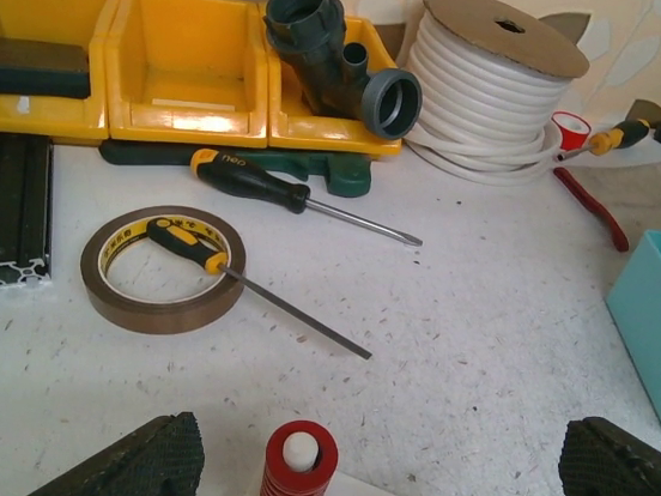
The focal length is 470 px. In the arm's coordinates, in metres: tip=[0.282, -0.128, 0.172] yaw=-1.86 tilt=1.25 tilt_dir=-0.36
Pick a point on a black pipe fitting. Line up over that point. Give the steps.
Black pipe fitting: pixel (310, 35)
Where the gripper would land: below the picture
Error right in the picture ~ -0.055 m
Error up in the picture ~ 0.352 m
Picture right, in the arm's axes = (cos(yaw), sin(yaw)) = (cos(-1.86), sin(-1.86)) = (-0.285, -0.958)
Picture up, in the arm's axes = (-sin(yaw), cos(yaw)) = (0.958, -0.285)
Move = error right * picture right + error up * picture up = -0.055 * (-0.285, -0.958) + 0.352 * (0.958, -0.285) = (0.353, -0.048) m
Goal = tip + move = (0.282, -0.128) + (0.353, -0.048) = (0.635, -0.176) m
Length of the move = sqrt(0.353**2 + (-0.048)**2) = 0.356 m
Lined up before the move (within 0.02 m)? 0.356 >= 0.02, so no
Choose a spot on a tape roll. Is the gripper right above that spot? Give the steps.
Tape roll: pixel (138, 315)
Where the gripper would land: below the picture
Error right in the picture ~ -0.119 m
Error up in the picture ~ 0.133 m
Picture right, in the arm's axes = (cos(yaw), sin(yaw)) = (cos(-1.86), sin(-1.86)) = (-0.285, -0.958)
Picture up, in the arm's axes = (-sin(yaw), cos(yaw)) = (0.958, -0.285)
Move = error right * picture right + error up * picture up = -0.119 * (-0.285, -0.958) + 0.133 * (0.958, -0.285) = (0.161, 0.076) m
Goal = tip + move = (0.282, -0.128) + (0.161, 0.076) = (0.443, -0.052) m
Length of the move = sqrt(0.161**2 + 0.076**2) = 0.178 m
Lined up (within 0.02 m)? 0.178 >= 0.02, so no
